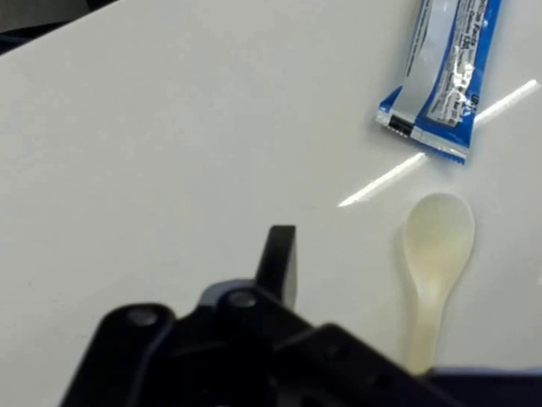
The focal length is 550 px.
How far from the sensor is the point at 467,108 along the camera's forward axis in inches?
10.25

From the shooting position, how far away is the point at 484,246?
0.893 ft

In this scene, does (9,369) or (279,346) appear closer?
(279,346)

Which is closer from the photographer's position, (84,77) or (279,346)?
(279,346)

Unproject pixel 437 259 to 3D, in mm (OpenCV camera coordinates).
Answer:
(83, 28, 268)

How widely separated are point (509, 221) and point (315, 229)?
10.4 centimetres

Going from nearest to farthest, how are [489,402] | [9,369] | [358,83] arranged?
[489,402], [9,369], [358,83]

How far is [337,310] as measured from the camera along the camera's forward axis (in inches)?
10.23

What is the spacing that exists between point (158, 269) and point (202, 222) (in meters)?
0.028

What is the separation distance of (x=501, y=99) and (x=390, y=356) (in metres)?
0.144

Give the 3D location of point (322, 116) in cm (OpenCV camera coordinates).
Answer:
(2.5, -4.2, 26.4)

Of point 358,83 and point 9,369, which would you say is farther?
point 358,83

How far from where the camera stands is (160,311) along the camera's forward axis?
11.4 cm

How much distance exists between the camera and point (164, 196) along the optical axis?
0.252 m

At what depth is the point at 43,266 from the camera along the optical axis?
24.4 centimetres

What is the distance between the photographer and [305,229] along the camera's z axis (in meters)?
0.260

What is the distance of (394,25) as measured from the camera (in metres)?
0.272

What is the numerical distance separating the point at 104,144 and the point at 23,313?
0.253 ft

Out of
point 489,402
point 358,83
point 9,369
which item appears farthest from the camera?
point 358,83

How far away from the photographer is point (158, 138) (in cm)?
25.3

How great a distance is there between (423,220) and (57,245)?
166mm

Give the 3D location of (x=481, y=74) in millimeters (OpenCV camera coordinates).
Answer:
(105, -64, 263)

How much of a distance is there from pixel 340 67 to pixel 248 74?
4.5 cm
